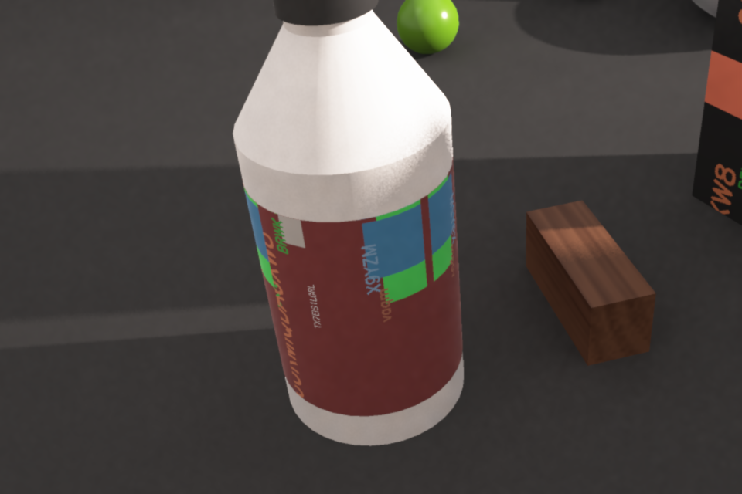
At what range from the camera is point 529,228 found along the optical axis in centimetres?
37.1

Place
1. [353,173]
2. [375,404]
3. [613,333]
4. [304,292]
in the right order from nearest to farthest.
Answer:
[353,173] → [304,292] → [375,404] → [613,333]

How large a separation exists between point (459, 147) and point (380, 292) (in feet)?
0.72

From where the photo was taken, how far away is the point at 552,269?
35.3 centimetres

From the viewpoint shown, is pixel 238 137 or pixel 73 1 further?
pixel 73 1

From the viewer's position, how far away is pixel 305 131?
248mm

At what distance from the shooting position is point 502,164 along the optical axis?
1.502ft

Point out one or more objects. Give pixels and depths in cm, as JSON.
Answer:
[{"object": "ball", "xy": [427, 25], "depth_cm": 55.1}]

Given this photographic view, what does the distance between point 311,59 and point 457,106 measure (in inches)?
10.97

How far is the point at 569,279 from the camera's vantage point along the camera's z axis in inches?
13.18

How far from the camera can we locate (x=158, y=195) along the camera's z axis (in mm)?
467

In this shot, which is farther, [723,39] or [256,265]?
[256,265]

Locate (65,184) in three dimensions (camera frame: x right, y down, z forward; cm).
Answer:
(-16.8, -3.4, 48.6)

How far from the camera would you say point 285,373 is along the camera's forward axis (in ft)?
1.05

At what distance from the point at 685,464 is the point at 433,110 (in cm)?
14.5

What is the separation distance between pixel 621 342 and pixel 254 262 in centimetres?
16.9

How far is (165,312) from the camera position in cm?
38.6

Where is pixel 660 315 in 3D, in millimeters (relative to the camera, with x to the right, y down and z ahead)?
(116, 27, 353)
